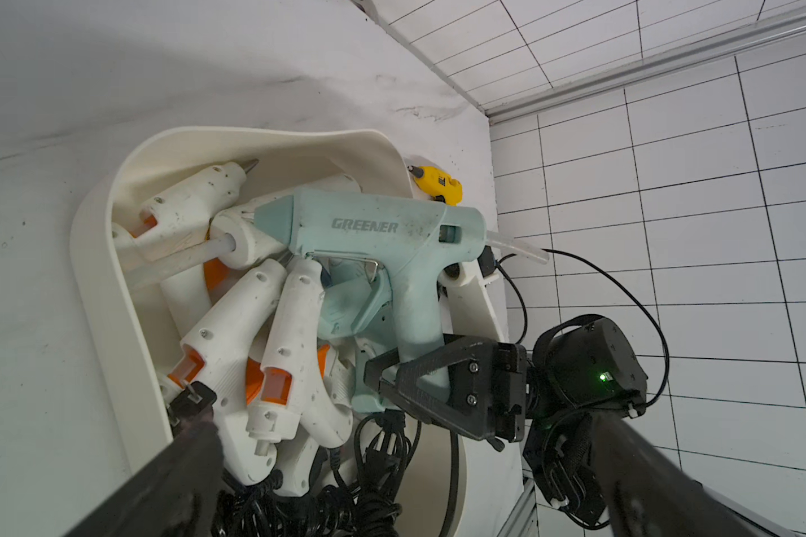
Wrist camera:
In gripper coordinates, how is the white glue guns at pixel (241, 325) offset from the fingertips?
left: 9.2 cm, down: 7.0 cm, forward: 11.5 cm

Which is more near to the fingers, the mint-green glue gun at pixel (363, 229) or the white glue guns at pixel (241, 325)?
the mint-green glue gun

